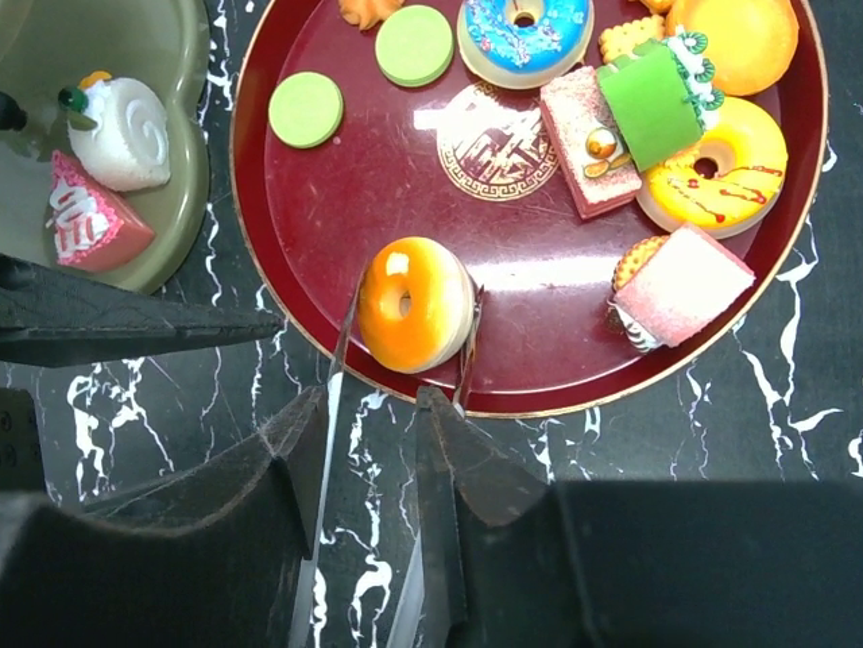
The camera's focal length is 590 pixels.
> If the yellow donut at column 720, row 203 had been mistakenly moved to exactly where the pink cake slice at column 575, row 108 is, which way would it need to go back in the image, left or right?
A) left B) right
B
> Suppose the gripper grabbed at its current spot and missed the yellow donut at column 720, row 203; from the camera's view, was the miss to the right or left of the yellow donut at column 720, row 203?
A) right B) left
B
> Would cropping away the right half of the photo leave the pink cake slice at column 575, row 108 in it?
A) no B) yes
A
